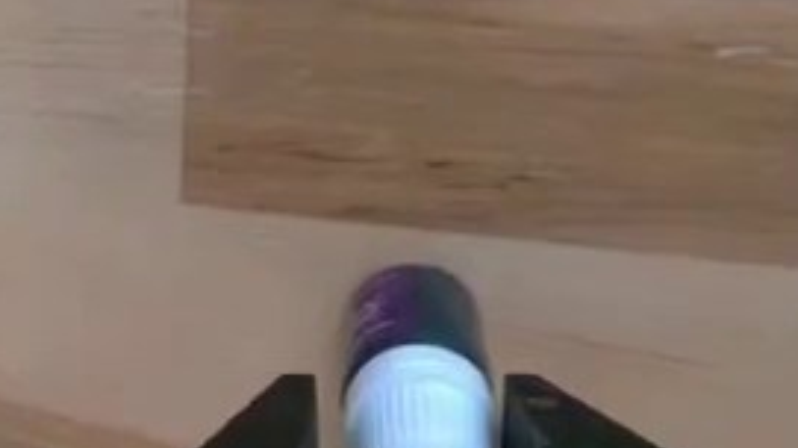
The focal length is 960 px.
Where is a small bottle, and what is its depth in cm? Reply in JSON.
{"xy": [419, 402], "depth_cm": 10.1}
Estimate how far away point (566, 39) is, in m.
0.117
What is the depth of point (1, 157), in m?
0.127
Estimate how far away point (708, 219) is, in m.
0.125
